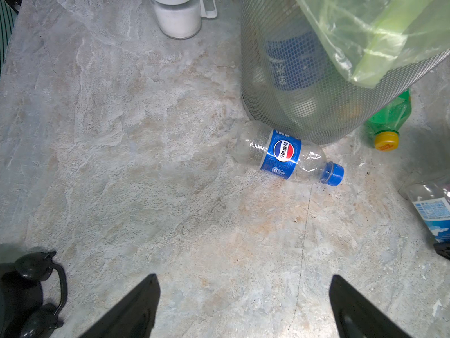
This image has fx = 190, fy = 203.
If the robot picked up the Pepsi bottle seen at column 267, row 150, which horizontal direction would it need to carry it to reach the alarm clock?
left
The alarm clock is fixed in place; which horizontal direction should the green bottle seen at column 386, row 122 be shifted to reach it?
left
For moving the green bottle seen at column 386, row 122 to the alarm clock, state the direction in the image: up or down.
down
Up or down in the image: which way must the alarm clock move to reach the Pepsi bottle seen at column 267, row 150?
up
